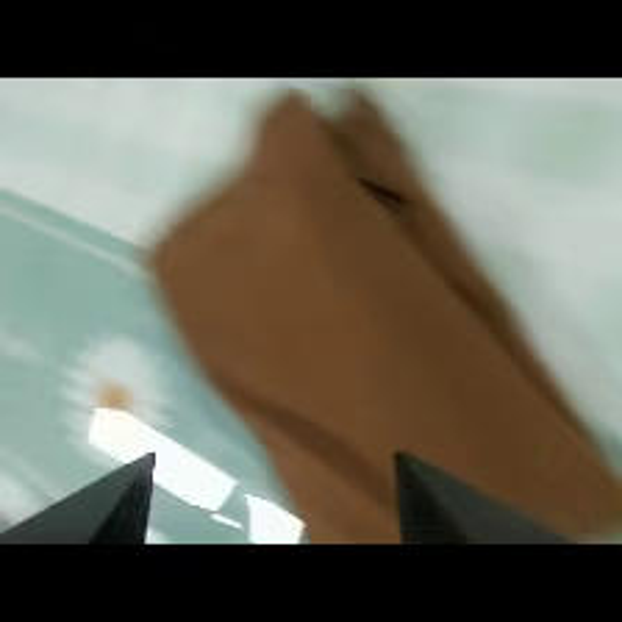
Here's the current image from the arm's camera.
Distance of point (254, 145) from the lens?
About 39.0 cm.

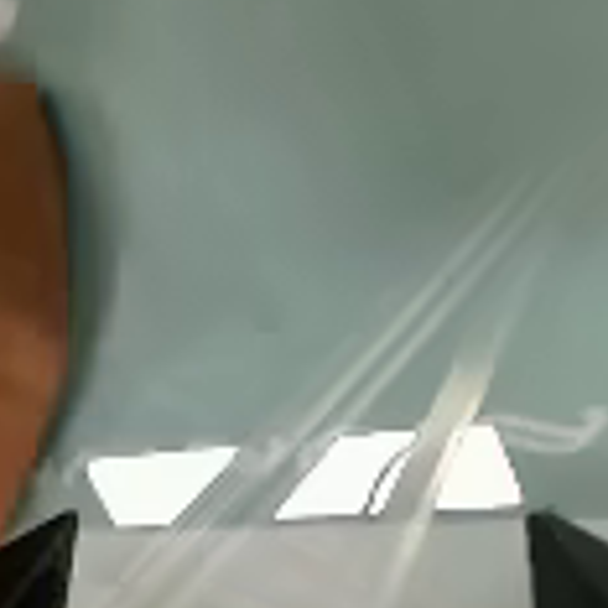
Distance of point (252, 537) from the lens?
About 28.5 cm.

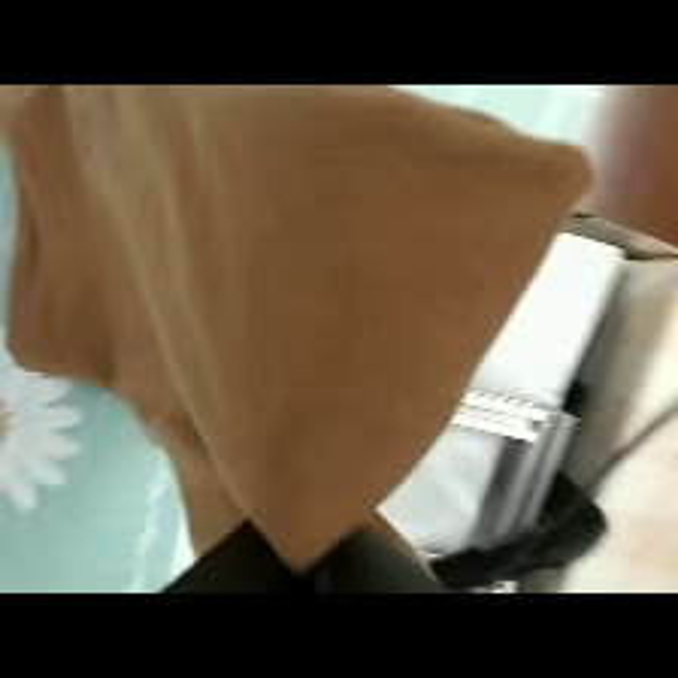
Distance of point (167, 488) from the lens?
About 44.5 cm.

